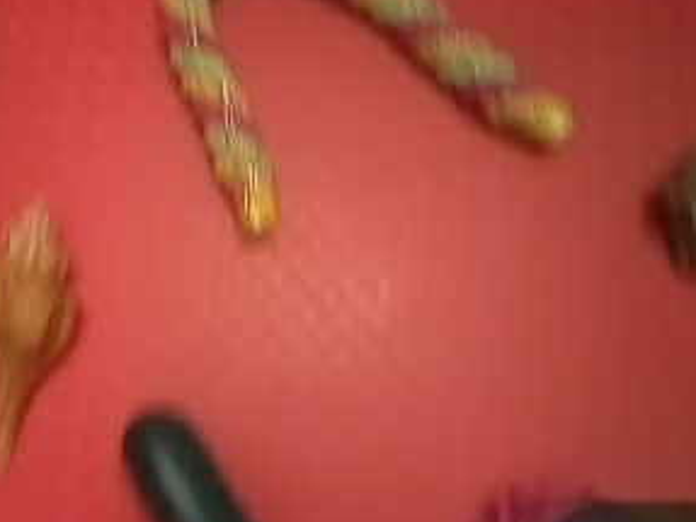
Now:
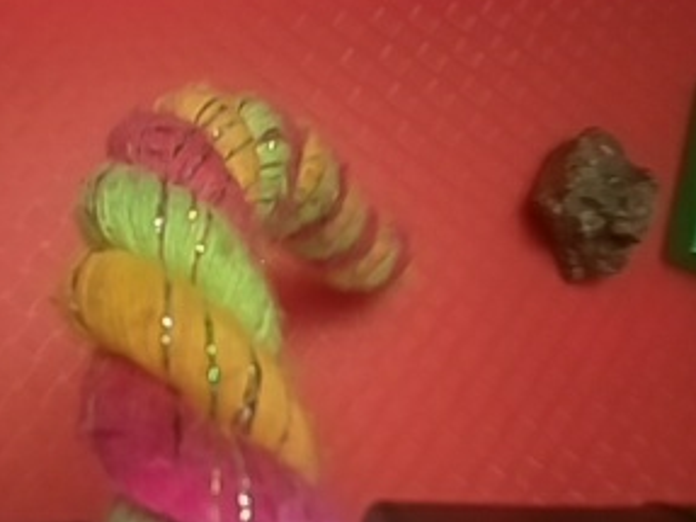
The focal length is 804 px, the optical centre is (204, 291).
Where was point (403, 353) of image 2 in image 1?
[519, 289]
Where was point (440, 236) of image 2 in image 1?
[572, 205]
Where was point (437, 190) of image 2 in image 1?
[579, 168]
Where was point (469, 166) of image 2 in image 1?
[610, 155]
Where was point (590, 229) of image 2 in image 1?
out of view
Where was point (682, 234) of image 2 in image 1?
out of view
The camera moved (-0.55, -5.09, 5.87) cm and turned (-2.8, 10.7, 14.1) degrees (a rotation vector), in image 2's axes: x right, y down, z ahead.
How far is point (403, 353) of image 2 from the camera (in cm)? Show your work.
In image 1: (519, 289)
Lens distortion: small
With the camera's turn undone = (519, 289) rotated by (2.8, -10.7, -14.1) degrees = (344, 196)
Shift in y = 196 - 353 = -157 px
Pixels from centre = 196 - 291 = -95 px
Depth = (focal length · move down - pixels from centre · move ahead) / shift = (804 · (-5.09) - (-95) · 5.87) / (-157) = (-4092.36 - (-557.65)) / (-157) = -3534.71 / (-157) = 22.5 cm
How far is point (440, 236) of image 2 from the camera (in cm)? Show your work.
In image 1: (572, 205)
Lens distortion: small
With the camera's turn undone = (572, 205) rotated by (2.8, -10.7, -14.1) degrees = (372, 107)
Shift in y = 107 - 236 = -129 px
Pixels from centre = 107 - 291 = -184 px
Depth = (focal length · move down - pixels from centre · move ahead) / shift = (804 · (-5.09) - (-184) · 5.87) / (-129) = (-4092.36 - (-1080.08)) / (-129) = -3012.28 / (-129) = 23.4 cm
